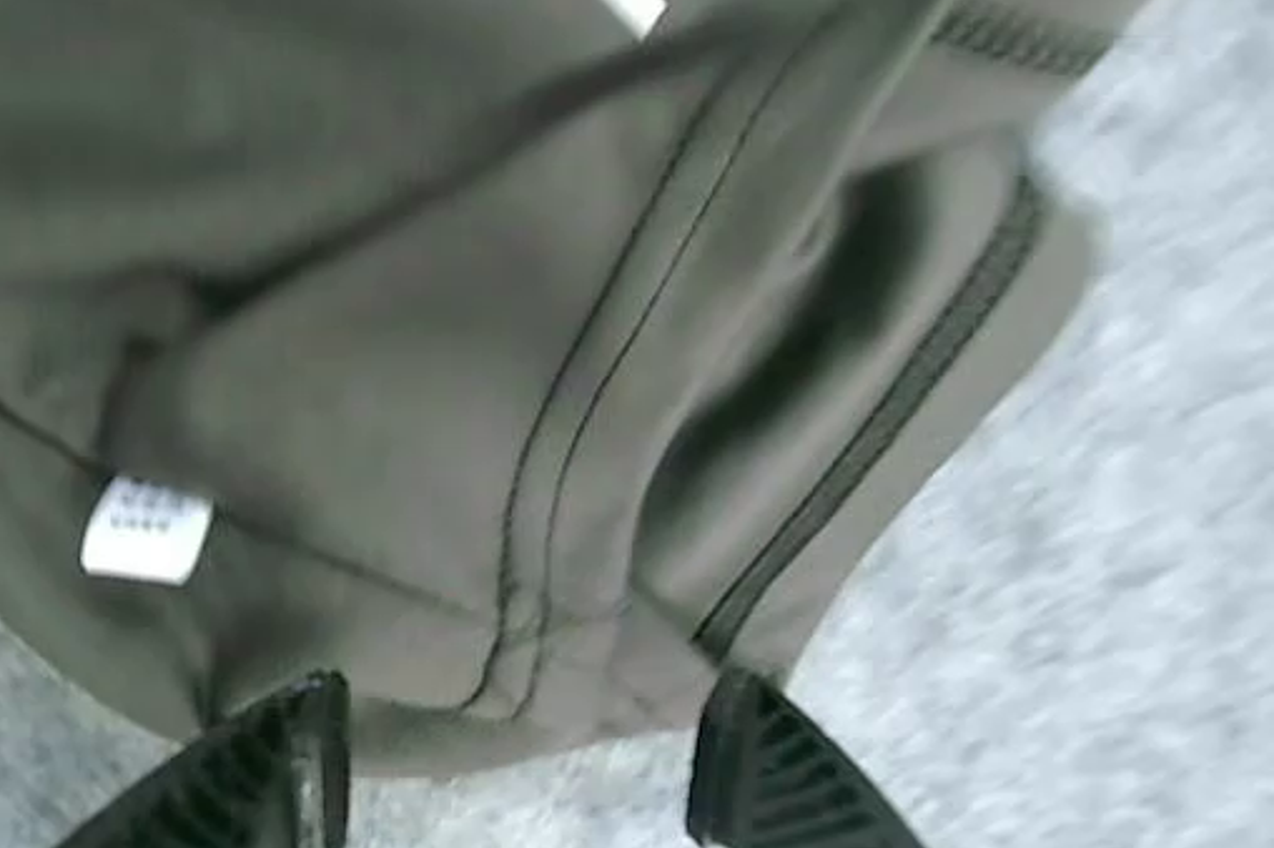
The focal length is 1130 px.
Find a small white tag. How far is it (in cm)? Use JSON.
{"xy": [149, 528], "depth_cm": 15.6}
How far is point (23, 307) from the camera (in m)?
0.153
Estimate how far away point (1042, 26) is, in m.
0.164
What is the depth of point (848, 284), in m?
0.162
